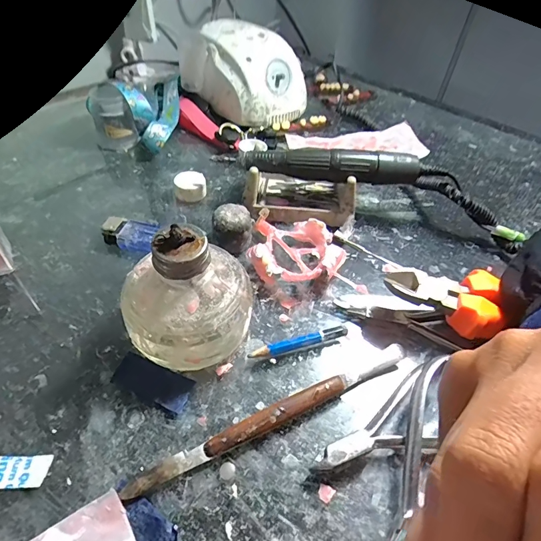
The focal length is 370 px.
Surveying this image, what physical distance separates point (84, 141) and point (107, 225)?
16.3 centimetres

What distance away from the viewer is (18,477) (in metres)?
0.18

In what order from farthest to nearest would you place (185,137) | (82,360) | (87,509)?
(185,137) > (82,360) > (87,509)

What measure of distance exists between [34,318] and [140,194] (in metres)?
0.14

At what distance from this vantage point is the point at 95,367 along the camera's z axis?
0.22 meters

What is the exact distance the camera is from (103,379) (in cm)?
21.7

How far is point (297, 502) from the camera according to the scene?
18.5cm

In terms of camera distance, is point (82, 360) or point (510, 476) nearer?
point (510, 476)

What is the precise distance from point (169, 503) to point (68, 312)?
14.0 cm

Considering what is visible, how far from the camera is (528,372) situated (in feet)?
0.29

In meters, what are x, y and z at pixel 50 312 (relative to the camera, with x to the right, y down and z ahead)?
(-0.148, 0.028, 0.250)

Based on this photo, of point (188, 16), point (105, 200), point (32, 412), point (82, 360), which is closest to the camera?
point (32, 412)

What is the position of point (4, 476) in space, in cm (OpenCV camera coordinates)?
(-12.8, 9.9, 17.9)

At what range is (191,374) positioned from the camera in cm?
22.3

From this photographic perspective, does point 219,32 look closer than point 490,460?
No

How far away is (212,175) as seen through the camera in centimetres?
36.9

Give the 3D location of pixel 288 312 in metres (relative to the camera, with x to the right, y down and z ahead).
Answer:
(0.013, 0.029, 0.260)

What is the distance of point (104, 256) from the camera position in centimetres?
28.7

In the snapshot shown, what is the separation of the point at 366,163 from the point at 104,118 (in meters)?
0.26

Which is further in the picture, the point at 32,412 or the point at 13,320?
the point at 13,320

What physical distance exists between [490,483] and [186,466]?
0.493 ft

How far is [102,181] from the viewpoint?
0.35 metres

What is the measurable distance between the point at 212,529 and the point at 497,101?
2.180 ft
